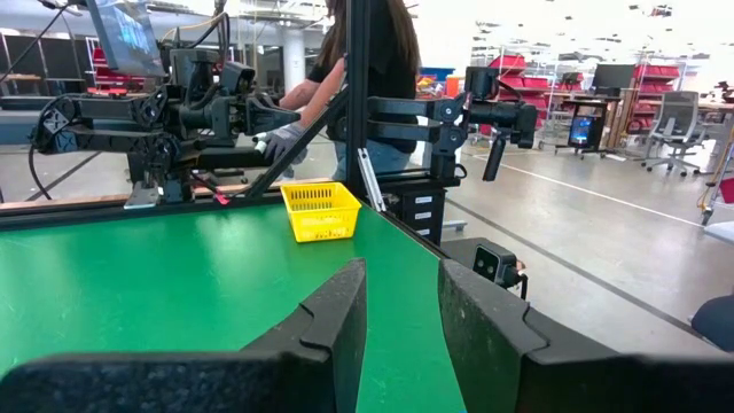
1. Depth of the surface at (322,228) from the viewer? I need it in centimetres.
60.8 centimetres
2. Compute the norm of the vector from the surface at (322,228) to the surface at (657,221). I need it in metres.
3.713 metres
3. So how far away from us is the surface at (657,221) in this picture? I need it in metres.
3.244 metres
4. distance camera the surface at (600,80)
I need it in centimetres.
461.1 centimetres
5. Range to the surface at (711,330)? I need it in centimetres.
83.0 centimetres
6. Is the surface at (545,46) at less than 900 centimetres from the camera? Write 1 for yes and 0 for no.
1
